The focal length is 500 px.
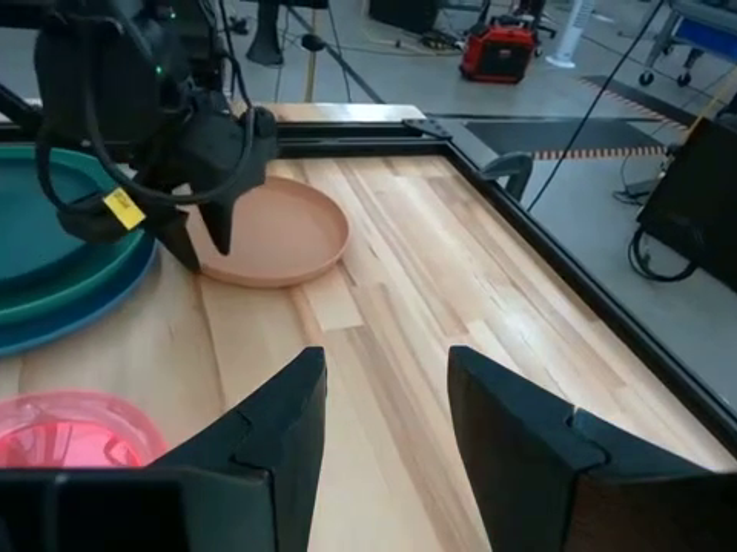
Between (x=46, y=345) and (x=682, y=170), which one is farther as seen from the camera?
(x=682, y=170)

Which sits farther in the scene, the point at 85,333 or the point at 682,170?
the point at 682,170

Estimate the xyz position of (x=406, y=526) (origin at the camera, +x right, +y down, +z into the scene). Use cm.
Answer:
(2.4, 16.3, 32.1)

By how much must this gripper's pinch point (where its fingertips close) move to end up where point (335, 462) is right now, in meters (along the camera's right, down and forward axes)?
(-0.029, 0.111, 0.236)

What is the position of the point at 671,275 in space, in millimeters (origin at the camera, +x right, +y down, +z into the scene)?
(1283, -3, 2150)

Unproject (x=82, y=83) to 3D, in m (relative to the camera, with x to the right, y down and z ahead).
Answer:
(-0.148, -0.099, 0.248)

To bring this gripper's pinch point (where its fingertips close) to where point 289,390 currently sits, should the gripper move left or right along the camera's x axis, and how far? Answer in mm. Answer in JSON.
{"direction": "left", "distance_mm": 19}

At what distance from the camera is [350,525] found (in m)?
0.314

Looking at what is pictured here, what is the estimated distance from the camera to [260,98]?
2.680 metres

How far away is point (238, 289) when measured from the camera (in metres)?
0.457

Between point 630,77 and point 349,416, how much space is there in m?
4.927

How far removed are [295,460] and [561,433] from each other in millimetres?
36

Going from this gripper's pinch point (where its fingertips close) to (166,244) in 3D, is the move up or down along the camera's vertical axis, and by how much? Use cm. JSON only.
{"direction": "up", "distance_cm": 4.4}

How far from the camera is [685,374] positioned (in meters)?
0.464

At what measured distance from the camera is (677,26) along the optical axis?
388.7 cm

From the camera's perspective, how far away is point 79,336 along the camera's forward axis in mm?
381

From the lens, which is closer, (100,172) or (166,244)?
(166,244)

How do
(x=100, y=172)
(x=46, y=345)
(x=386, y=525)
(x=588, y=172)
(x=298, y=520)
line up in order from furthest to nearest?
(x=588, y=172) > (x=100, y=172) > (x=46, y=345) > (x=386, y=525) > (x=298, y=520)

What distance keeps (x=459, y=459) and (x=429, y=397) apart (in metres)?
0.055

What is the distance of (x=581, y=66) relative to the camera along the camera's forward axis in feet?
14.473

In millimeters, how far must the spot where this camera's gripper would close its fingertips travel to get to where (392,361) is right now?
322

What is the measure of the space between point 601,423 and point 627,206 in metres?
2.844

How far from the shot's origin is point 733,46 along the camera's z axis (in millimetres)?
3579

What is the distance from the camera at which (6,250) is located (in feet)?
1.332

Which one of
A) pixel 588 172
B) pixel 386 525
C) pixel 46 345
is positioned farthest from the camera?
pixel 588 172

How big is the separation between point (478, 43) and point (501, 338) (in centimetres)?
349.4

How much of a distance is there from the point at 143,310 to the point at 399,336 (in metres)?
0.224
